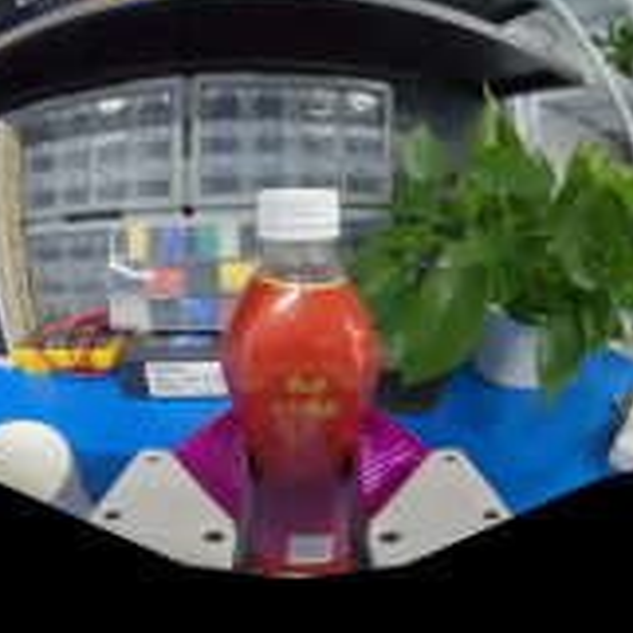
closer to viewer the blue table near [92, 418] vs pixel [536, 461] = pixel [536, 461]
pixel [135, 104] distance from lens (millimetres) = 340
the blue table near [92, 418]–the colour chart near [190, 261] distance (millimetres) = 221
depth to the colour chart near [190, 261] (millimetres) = 389
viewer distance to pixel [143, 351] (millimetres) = 353
